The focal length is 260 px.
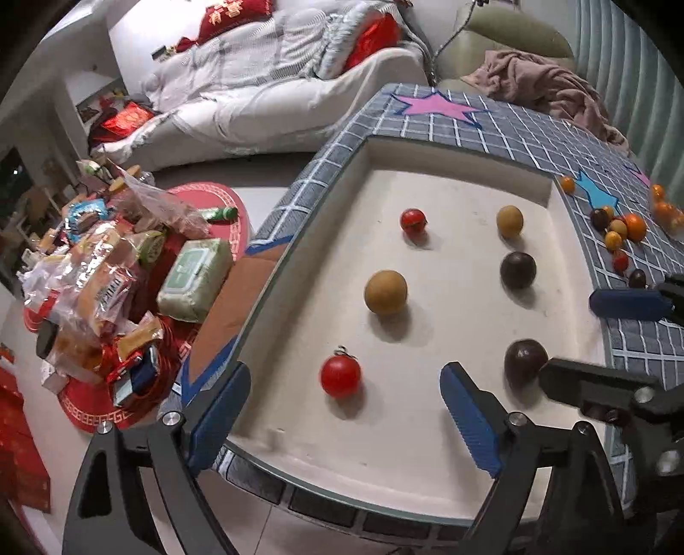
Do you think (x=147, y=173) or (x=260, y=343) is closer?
(x=260, y=343)

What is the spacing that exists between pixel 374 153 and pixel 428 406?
0.24 metres

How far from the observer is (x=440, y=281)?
169 mm

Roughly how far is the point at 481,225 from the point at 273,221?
17.7 centimetres

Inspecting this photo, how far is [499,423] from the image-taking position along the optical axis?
68 mm

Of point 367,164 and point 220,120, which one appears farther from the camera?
point 220,120

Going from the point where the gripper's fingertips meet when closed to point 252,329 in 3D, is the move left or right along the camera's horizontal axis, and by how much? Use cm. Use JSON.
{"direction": "left", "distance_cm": 4.8}

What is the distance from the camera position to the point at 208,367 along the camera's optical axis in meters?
0.15

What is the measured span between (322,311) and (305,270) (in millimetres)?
30

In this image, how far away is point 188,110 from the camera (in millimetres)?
1080

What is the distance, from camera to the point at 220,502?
492 millimetres

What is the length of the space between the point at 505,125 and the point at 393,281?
43.9 centimetres

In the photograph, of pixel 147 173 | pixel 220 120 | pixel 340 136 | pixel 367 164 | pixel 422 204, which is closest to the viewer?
pixel 422 204

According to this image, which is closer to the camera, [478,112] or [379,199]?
[379,199]

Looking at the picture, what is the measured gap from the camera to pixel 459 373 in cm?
10.0

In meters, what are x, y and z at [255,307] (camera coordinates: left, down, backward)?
(0.047, 0.008, -0.134)

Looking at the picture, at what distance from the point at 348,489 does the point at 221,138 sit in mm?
1483

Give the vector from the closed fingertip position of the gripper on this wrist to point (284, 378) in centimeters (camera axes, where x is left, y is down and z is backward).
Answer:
(3.5, 1.5, -1.4)

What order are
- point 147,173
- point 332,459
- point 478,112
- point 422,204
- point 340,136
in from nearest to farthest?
point 332,459 < point 422,204 < point 340,136 < point 478,112 < point 147,173

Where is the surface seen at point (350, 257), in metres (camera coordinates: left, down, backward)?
(-0.004, -0.025, -0.189)

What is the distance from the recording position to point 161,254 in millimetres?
423

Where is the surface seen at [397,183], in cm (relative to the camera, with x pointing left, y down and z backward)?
(-5.1, -10.6, -23.8)

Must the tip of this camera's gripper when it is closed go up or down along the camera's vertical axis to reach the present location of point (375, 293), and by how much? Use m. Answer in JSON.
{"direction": "up", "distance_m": 0.034}

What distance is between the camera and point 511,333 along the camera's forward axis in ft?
0.47

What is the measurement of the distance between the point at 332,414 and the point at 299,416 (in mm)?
19

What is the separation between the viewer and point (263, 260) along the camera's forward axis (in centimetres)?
19.3

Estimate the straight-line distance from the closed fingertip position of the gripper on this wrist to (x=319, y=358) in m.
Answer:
0.02
